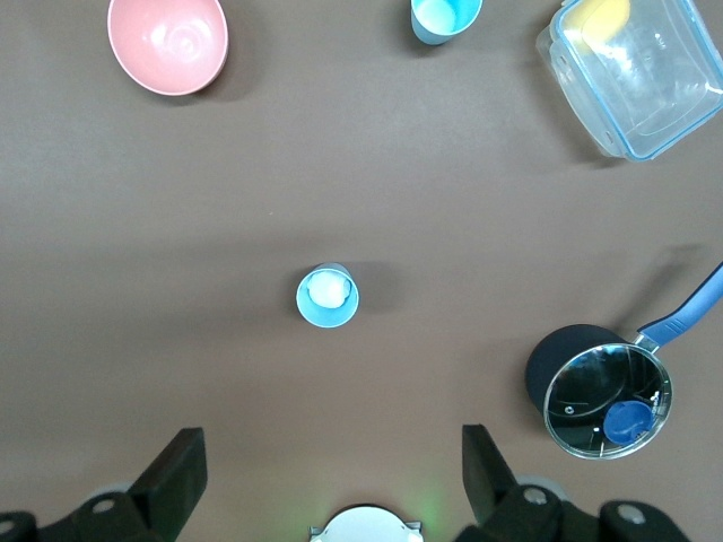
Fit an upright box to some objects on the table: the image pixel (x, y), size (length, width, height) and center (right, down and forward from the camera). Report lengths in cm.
blue cup: [328, 297]; [8.1, 7.9, 4.1]; [-4.6, 3.1, 60.0] cm

